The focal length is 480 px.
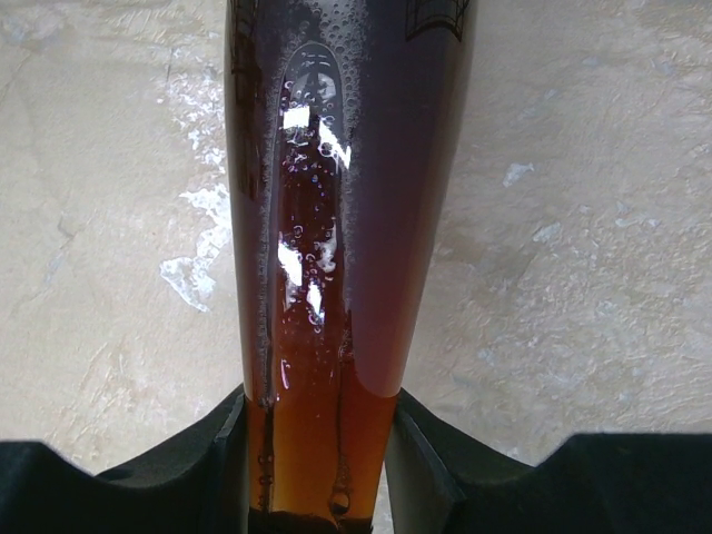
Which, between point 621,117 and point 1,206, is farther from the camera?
point 1,206

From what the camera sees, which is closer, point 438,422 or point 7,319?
point 438,422

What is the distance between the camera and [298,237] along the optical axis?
0.106 metres

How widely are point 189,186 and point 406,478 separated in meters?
0.183

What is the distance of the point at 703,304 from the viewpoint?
0.618ft

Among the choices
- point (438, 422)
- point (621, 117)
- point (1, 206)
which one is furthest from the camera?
point (1, 206)

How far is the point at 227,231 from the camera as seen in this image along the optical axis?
0.226 metres

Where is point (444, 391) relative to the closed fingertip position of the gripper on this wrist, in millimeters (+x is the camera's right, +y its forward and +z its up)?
(48, 61, -15)

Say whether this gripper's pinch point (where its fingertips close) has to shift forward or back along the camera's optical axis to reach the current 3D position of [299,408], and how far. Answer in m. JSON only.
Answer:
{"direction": "back", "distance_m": 0.033}

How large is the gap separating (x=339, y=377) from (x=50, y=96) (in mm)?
239

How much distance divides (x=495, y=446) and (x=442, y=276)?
0.242 ft

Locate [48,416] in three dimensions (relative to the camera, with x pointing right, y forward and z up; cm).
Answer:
(-16.4, 24.4, -8.0)

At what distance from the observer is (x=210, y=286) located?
22.8 cm

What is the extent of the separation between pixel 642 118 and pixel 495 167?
0.057m

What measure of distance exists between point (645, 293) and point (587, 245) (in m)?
0.028

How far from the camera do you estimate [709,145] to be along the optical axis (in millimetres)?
189

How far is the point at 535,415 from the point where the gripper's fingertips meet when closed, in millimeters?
102

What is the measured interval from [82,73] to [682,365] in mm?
306

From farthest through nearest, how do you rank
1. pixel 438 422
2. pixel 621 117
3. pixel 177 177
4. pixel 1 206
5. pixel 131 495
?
pixel 1 206 > pixel 177 177 > pixel 621 117 > pixel 438 422 > pixel 131 495

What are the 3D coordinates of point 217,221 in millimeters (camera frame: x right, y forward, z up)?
(-66, 227, 21)

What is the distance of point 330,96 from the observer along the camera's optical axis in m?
0.100

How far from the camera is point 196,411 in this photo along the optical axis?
8.97 inches

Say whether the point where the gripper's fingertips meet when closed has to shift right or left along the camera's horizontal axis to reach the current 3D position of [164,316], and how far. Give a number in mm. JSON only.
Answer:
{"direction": "left", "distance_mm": 84}

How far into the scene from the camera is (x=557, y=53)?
200 millimetres

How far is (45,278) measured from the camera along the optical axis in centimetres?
24.6

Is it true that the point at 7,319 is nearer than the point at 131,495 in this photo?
No

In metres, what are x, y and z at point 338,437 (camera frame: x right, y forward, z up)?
(-0.004, 0.115, -0.041)
